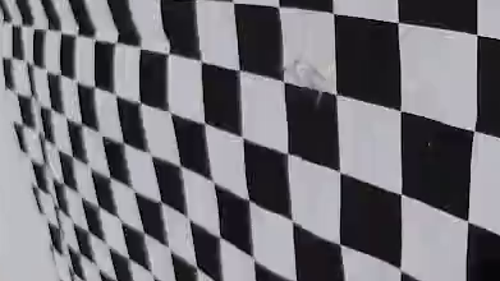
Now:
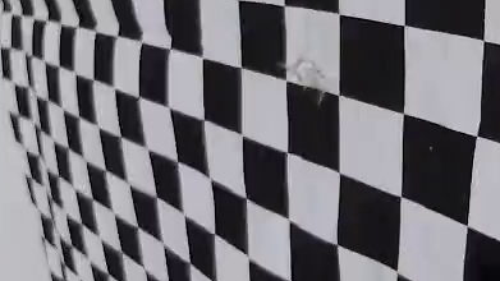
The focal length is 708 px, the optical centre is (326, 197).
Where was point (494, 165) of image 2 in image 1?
[492, 160]
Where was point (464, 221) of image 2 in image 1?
[465, 217]
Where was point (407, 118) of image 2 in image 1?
[404, 115]
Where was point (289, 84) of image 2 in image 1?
[287, 86]
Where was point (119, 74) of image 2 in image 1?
[119, 81]
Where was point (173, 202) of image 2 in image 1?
[177, 207]
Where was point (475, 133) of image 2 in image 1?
[472, 128]
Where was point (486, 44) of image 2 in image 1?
[479, 38]
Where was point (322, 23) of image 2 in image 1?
[317, 23]
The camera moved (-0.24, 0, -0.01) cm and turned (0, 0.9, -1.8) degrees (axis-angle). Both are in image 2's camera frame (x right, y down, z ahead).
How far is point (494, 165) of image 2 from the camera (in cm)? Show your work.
In image 1: (492, 160)
Lens distortion: small
Corrected for the turn = (492, 160) rotated by (0, -0.9, 1.8) degrees = (481, 165)
Parallax in x = 481 - 494 = -13 px
Pixels from centre = 481 - 326 = 155 px
Depth = (focal length × move right - pixels from centre × move ahead) / parallax = (708 × (-0.24) - 155 × (-0.01)) / (-13) = (-169.92 - (-1.55)) / (-13) = -168.37 / (-13) = 13.0 cm
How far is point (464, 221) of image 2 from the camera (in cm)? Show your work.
In image 1: (465, 217)
Lens distortion: small
Corrected for the turn = (465, 217) rotated by (0, -0.9, 1.8) degrees = (453, 221)
Parallax in x = 453 - 464 = -11 px
Pixels from centre = 453 - 326 = 127 px
Depth = (focal length × move right - pixels from centre × move ahead) / parallax = (708 × (-0.24) - 127 × (-0.01)) / (-11) = (-169.92 - (-1.27)) / (-11) = -168.65 / (-11) = 15.3 cm
